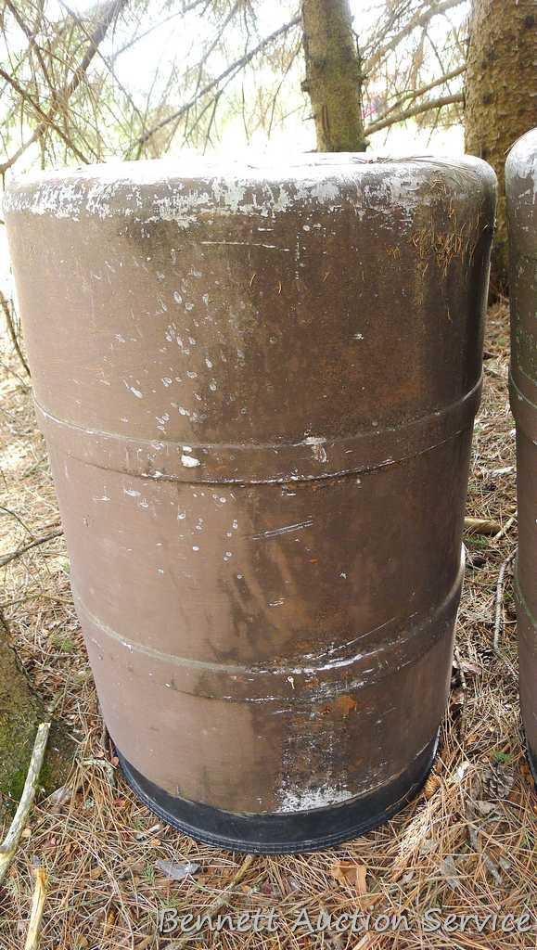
### When you look at this picture and think about how far things are from the camera, which would you say is nearer, the black base ring near x=283, y=824 or the fallen stick near x=500, y=599?
black base ring

### Guess how far the bare branch near x=220, y=79 is from the lens. (Unit: m) Roughly is fine.
2.2

### Now determine: the spot at pixel x=182, y=407 or the spot at pixel x=509, y=40, which is farther from the camera?
spot at pixel x=509, y=40

### Estimate how far from the lens the spot at pixel x=249, y=337 is. (Unit: m) Roughly is fine.
1.0

### So how far is the fallen stick near x=500, y=599 from the bare branch near x=220, y=79 in m? Roughly is fine.
1.5

### Distance of the spot at pixel x=223, y=417 from camera < 0.4 m?
Nope

### If you measured straight from the spot at pixel x=223, y=417 to the black base ring near x=283, y=824 with a ruler, what would you get in m? Roughly is fine.
0.7

